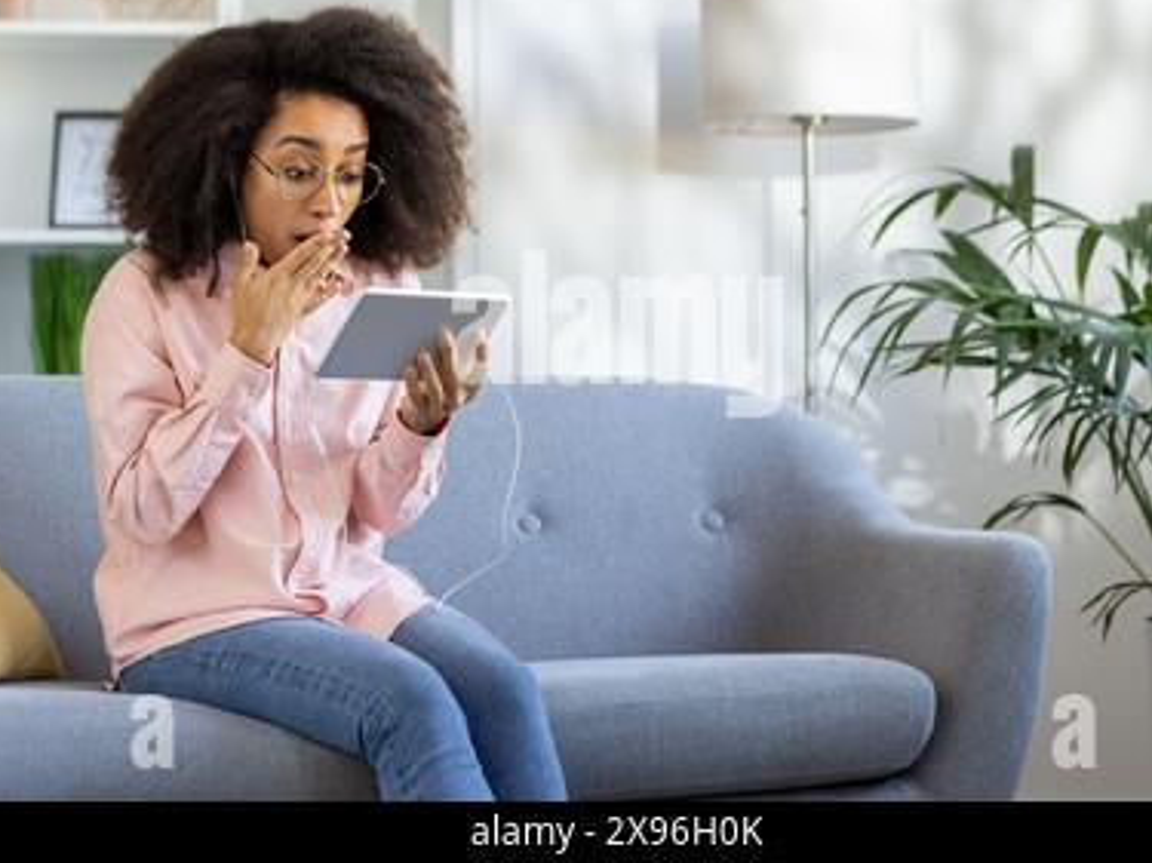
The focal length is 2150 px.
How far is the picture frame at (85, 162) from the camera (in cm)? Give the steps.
Opposite edges: (87, 110), (82, 228)
Physical span ≈ 20.9 cm
Span in the image = sqrt((87 - 82)^2 + (228 - 110)^2) = 118 px
Depth = focal length * physical span / span in the image = 2150 * 20.9 / 118 = 380.8 cm
